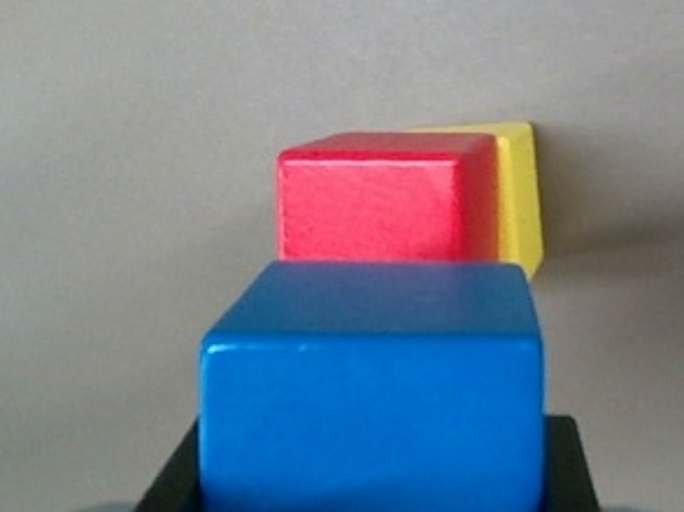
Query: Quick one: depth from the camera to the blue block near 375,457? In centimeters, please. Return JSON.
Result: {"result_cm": 13.4}
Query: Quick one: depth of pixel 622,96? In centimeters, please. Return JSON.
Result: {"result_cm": 29.5}
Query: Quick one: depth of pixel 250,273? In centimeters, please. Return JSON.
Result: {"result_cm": 36.0}
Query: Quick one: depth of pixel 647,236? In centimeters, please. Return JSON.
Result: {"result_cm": 30.2}
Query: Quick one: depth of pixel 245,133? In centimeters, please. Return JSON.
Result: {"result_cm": 34.7}
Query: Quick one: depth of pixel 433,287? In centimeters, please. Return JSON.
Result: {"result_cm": 16.0}
